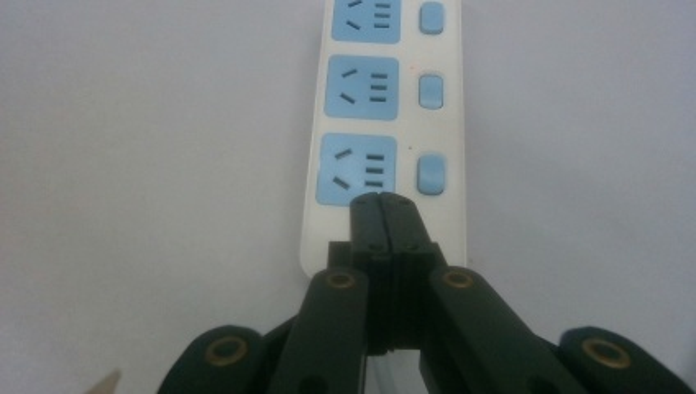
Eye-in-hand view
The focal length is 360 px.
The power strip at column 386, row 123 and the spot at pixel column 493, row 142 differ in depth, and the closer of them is the power strip at column 386, row 123.
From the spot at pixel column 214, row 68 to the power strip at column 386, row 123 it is 11 cm.
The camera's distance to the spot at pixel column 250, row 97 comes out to 20 cm.
